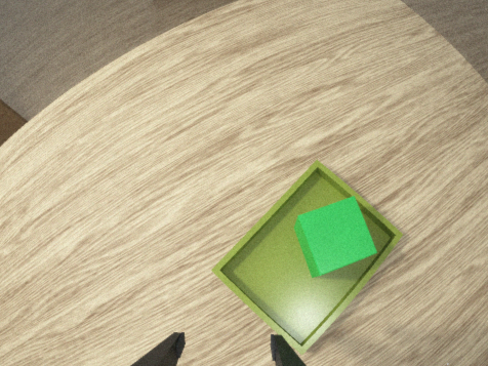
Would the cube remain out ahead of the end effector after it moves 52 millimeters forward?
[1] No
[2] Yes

2

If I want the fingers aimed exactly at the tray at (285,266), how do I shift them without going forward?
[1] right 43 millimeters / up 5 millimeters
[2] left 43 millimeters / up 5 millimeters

1

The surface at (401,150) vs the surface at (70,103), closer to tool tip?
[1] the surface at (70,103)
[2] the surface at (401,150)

2

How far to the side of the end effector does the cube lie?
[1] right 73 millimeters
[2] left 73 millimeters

1

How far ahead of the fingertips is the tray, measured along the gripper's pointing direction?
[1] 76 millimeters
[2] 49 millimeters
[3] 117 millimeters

3

